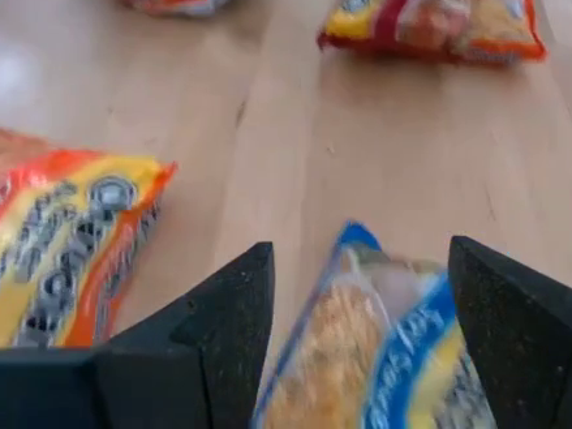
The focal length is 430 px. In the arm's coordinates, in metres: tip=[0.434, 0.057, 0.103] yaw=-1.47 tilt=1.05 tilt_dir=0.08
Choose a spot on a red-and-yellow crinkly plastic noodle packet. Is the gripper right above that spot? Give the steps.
Red-and-yellow crinkly plastic noodle packet: at (28, 224)
Spot straight below the gripper: (337, 367)
Error right in the image ≈ -0.135 m
Error up in the image ≈ 0.050 m
Image right, in the arm's axes = (cos(yaw), sin(yaw)) = (cos(-1.47), sin(-1.47)) = (0.101, -0.995)
Image up, in the arm's axes = (-sin(yaw), cos(yaw)) = (0.995, 0.101)
Move = error right × image right + error up × image up = -0.135 × (0.101, -0.995) + 0.050 × (0.995, 0.101) = (0.036, 0.139) m
New position = tip + move = (0.434, 0.057) + (0.036, 0.139) = (0.470, 0.196) m
Distance to move = √(0.036² + 0.139²) = 0.144 m
Lined up (within 0.02 m)? 0.144 ≥ 0.02, so no
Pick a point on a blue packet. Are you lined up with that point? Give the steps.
Blue packet: at (375, 369)
Spot straight below the gripper: (337, 367)
Error right in the image ≈ 0.015 m
Error up in the image ≈ -0.002 m
Image right, in the arm's axes = (cos(yaw), sin(yaw)) = (cos(-1.47), sin(-1.47)) = (0.101, -0.995)
Image up, in the arm's axes = (-sin(yaw), cos(yaw)) = (0.995, 0.101)
Move = error right × image right + error up × image up = 0.015 × (0.101, -0.995) + (-0.002) × (0.995, 0.101) = (0.000, -0.015) m
New position = tip + move = (0.434, 0.057) + (0.000, -0.015) = (0.434, 0.042) m
Distance to move = √(0.000² + (-0.015)²) = 0.015 m
Lined up (within 0.02 m)? 0.015 < 0.02, so yes
